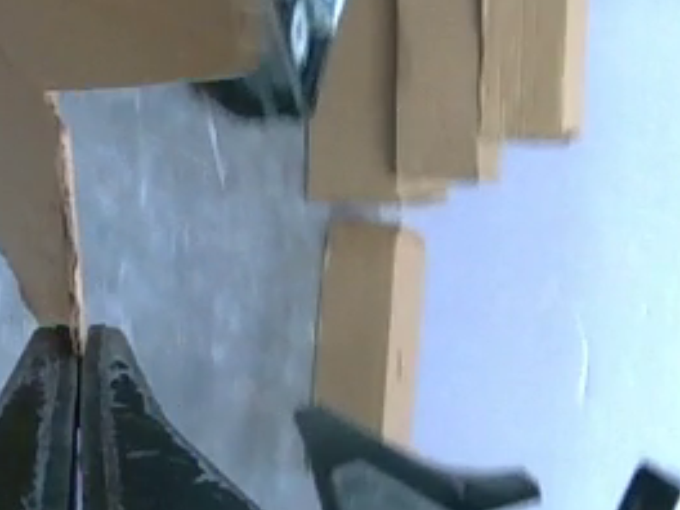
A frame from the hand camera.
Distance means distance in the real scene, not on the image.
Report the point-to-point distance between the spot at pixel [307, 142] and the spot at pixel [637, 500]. 32.5 centimetres
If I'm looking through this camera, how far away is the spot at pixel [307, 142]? 75.6 centimetres
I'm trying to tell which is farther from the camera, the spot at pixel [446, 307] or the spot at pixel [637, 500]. the spot at pixel [446, 307]
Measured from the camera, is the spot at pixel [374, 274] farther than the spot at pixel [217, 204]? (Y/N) Y
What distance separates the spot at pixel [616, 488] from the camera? 89.2 centimetres
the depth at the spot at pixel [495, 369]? 93.6 centimetres
